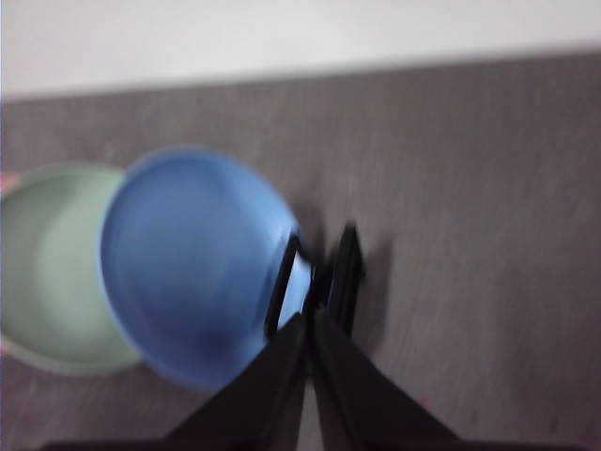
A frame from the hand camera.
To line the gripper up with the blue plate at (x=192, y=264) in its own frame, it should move 9.7 cm to the left and 8.8 cm down.
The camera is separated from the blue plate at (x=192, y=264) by 35.6 cm.
